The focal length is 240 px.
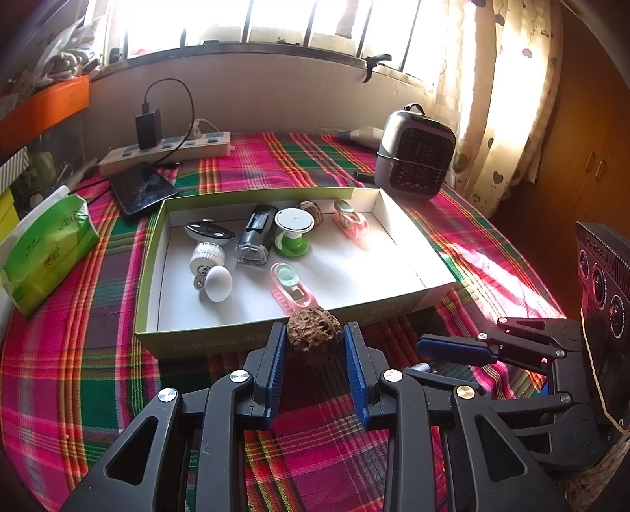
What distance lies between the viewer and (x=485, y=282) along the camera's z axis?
13.02 inches

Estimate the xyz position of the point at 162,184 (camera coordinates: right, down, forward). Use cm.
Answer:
(-26.4, -14.3, 34.1)

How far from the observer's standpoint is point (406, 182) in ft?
1.489

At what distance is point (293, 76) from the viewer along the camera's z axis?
518 mm

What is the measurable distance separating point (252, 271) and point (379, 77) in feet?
2.444

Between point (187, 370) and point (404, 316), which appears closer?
point (187, 370)

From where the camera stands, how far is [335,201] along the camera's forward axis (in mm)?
347

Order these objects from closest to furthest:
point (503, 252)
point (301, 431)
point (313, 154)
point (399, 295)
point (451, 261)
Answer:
1. point (301, 431)
2. point (399, 295)
3. point (451, 261)
4. point (503, 252)
5. point (313, 154)

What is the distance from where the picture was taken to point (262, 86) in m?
0.514

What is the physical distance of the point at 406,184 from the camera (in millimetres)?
458

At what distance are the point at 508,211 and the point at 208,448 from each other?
119.2cm

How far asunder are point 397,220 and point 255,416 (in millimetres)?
329

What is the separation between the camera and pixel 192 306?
22.4 centimetres

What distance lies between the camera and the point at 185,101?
0.466m

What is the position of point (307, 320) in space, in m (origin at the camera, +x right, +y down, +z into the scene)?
(-0.004, 0.025, 0.116)

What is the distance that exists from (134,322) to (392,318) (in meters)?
0.277

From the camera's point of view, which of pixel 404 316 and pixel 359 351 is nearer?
pixel 359 351
